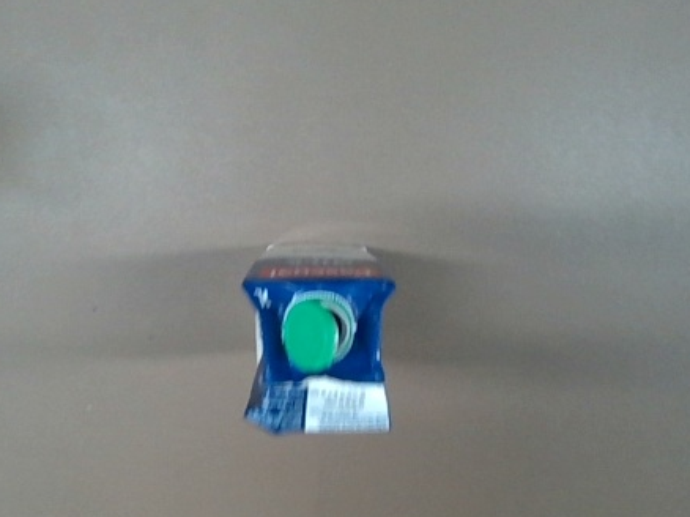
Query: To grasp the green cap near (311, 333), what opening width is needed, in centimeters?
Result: 2.5 centimeters
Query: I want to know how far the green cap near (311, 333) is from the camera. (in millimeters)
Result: 269 millimeters
